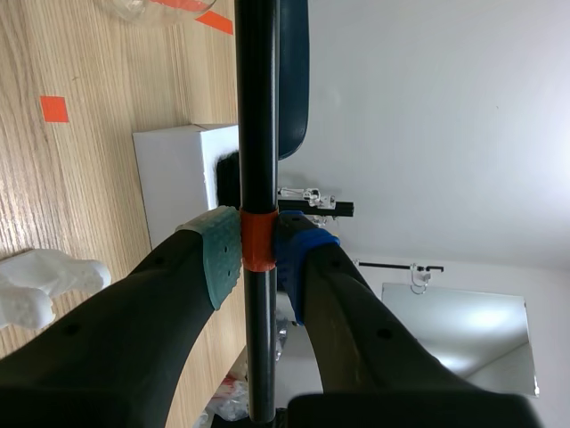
the surface at (411, 66) further from lens than the surface at (170, 53)
[a] No [b] Yes
b
Quick one: depth of the surface at (45, 309)?
[a] 0.12 m [b] 0.34 m [c] 0.07 m [d] 0.20 m
d
How much distance lies between the surface at (45, 309) and the surface at (170, 53), point to point?
[a] 0.11 m [b] 0.19 m [c] 0.30 m
c
